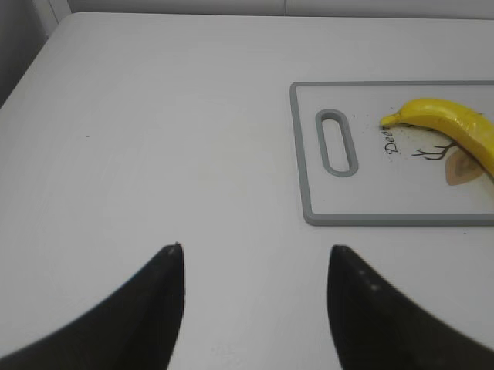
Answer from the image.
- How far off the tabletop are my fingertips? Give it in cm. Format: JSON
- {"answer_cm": 22.3}
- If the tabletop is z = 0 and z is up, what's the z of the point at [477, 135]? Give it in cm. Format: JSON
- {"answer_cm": 3.2}
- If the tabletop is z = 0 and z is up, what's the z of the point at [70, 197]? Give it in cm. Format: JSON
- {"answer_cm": 0.0}
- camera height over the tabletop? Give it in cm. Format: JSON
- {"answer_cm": 33.7}
